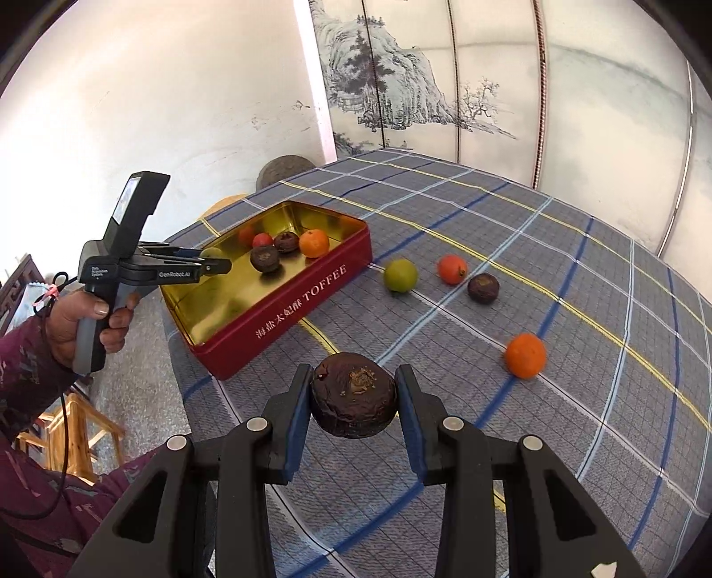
If this image were a map with north pointing down, which of the red tomato at (451, 268) or the dark brown fruit at (353, 394) would lie further north? Return JSON.
Answer: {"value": "the dark brown fruit"}
To pass between the orange at (525, 356) and the dark brown fruit at (353, 394) without going around either, which side of the dark brown fruit at (353, 394) should the fingers skim past, right or left? Return JSON.
Answer: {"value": "right"}
To spot the orange at (525, 356) near the beginning of an edge-to-edge sweep of the photo, should the sweep begin at the left or right edge? Return JSON.
Answer: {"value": "right"}
